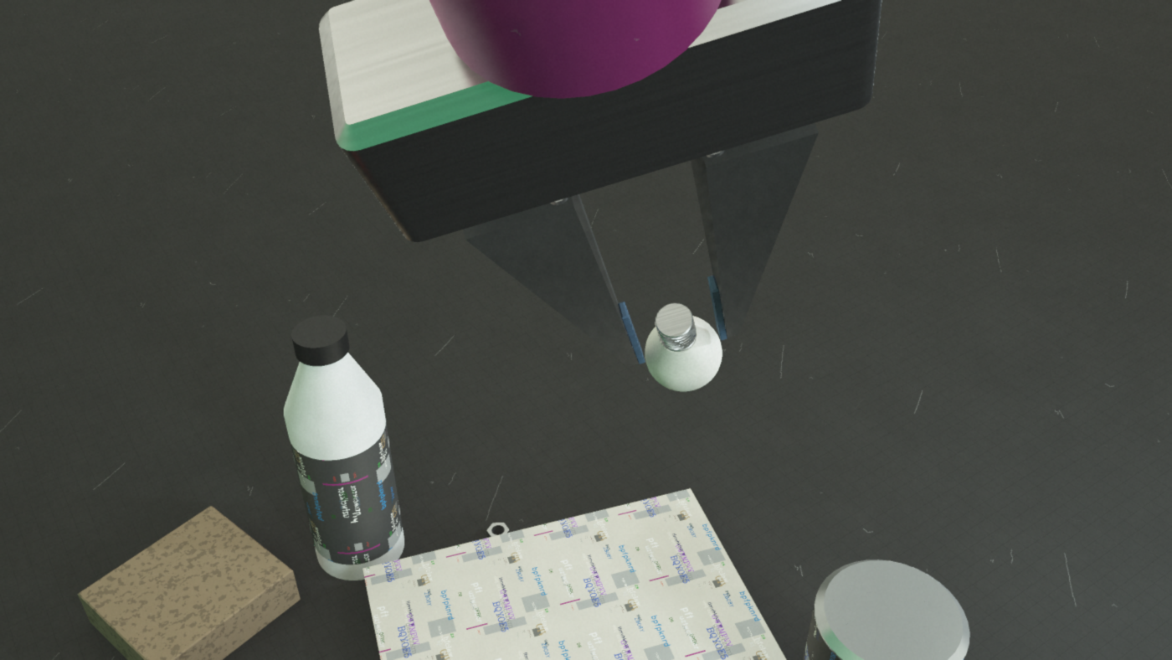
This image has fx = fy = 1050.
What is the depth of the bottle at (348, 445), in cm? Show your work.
Physical size ≈ 5.5 cm
Edge pixels: (293, 455), (388, 439)
Size in the image = √((388 − 293)² + (455 − 439)²) = 96 px
Depth = focal length × physical size ÷ size in the image = 1050 × 5.5 ÷ 96 = 60.2 cm
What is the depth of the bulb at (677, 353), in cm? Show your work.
Physical size ≈ 2.4 cm
Edge pixels: (657, 381), (703, 321)
Size in the image = √((703 − 657)² + (381 − 321)²) = 76 px
Depth = focal length × physical size ÷ size in the image = 1050 × 2.4 ÷ 76 = 33.2 cm
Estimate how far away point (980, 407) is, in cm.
79.7
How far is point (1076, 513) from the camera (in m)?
0.71
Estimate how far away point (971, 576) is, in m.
0.67
